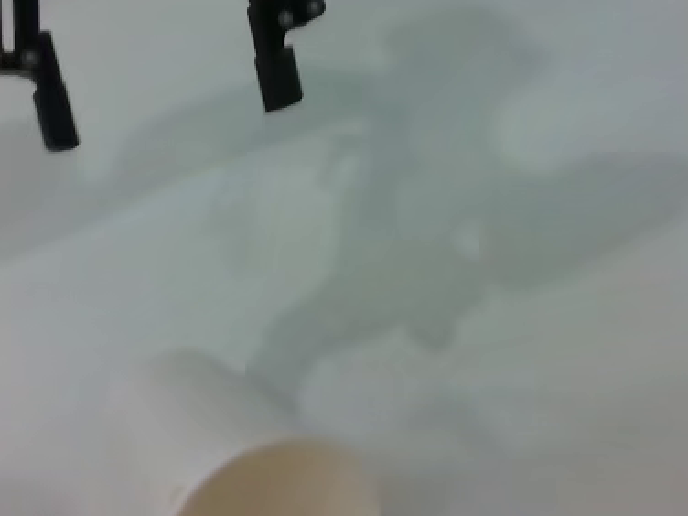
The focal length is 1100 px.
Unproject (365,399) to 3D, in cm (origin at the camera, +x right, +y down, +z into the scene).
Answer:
(0.8, 5.4, 42.3)

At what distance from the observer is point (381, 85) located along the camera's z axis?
23.26 inches

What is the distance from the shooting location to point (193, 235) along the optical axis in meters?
0.518

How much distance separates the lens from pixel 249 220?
0.520m

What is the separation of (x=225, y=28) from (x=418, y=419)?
0.338m

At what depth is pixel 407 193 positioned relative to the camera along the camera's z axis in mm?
516

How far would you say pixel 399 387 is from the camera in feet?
1.395

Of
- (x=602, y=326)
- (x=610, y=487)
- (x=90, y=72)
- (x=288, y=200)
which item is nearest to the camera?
(x=610, y=487)

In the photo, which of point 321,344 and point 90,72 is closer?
point 321,344

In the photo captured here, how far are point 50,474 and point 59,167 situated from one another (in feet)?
0.681

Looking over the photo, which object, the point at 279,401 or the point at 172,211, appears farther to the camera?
the point at 172,211

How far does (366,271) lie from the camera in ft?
1.572

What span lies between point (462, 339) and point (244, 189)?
0.154 meters

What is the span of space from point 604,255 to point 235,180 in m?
0.187

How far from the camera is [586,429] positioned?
1.297 ft

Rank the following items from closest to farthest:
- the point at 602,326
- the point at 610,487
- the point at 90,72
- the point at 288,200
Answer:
the point at 610,487 < the point at 602,326 < the point at 288,200 < the point at 90,72

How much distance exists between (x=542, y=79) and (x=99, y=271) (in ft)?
0.800

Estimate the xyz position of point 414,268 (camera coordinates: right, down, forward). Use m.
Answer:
(0.030, 0.004, 0.475)

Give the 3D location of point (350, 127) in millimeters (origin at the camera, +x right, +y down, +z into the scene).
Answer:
(3, -67, 565)

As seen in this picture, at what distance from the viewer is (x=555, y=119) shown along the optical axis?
1.780ft

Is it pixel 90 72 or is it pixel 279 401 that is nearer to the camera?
pixel 279 401

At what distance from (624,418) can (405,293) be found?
11.0 centimetres

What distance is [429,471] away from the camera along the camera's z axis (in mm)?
392
